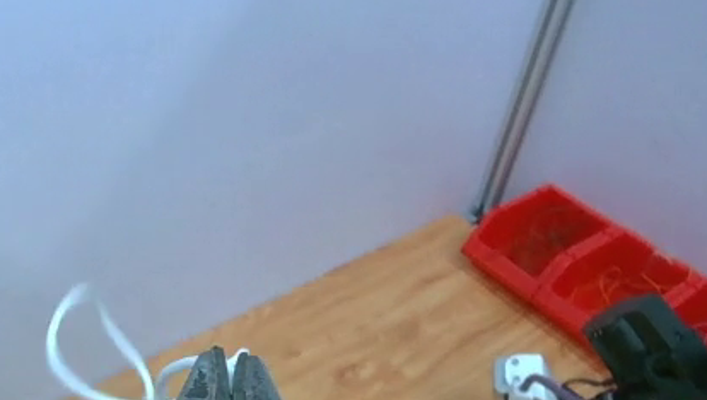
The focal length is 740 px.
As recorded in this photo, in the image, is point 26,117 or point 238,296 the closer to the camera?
point 26,117

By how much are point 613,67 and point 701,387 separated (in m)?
0.513

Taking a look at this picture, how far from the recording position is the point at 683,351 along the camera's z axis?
650 millimetres

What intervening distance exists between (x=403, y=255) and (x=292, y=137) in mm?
327

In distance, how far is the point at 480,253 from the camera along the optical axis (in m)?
1.047

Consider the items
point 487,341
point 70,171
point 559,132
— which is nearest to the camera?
point 70,171

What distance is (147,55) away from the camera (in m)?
0.629

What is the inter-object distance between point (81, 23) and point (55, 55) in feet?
0.106

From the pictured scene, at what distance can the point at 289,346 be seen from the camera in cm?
89.3

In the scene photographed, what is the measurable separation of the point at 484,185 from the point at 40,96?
781 mm

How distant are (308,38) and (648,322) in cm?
40.7

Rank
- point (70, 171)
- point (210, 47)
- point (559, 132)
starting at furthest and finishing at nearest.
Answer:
point (559, 132)
point (210, 47)
point (70, 171)

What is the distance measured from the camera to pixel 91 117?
0.617 metres

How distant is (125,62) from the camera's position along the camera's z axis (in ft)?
2.024

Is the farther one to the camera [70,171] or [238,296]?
[238,296]

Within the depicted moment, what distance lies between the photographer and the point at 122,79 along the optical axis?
62.1cm

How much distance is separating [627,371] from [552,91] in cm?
52.9

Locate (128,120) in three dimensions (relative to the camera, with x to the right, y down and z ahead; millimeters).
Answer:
(-201, -71, 649)

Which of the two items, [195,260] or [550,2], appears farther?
[550,2]

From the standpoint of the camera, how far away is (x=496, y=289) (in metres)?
1.049

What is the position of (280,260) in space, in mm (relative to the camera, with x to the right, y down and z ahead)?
(-93, 77, 926)

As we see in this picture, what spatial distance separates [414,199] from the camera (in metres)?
1.079

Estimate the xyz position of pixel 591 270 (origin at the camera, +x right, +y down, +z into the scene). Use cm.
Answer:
(31.8, 10.0, 106.2)
